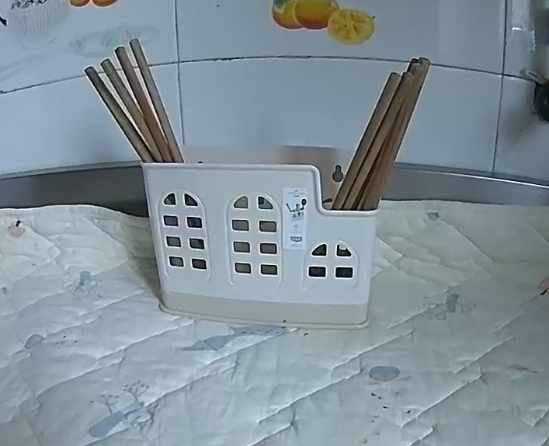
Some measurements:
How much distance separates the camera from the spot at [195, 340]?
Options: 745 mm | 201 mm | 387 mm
387 mm
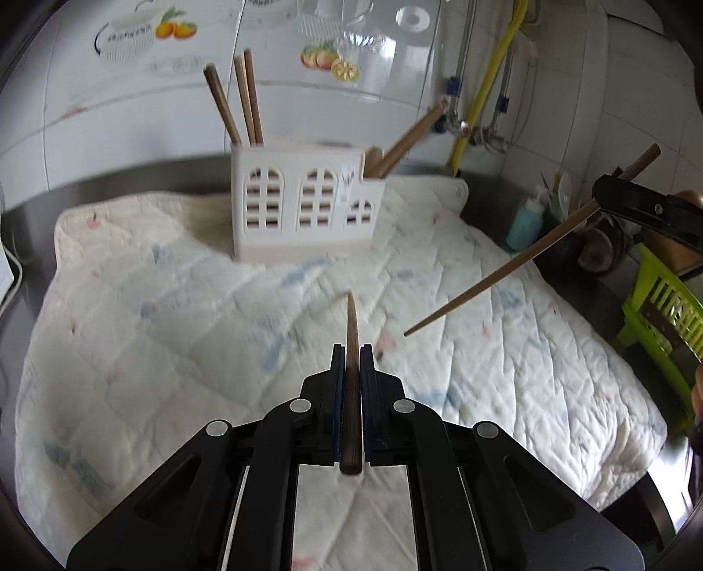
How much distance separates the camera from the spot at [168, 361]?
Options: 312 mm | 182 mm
182 mm
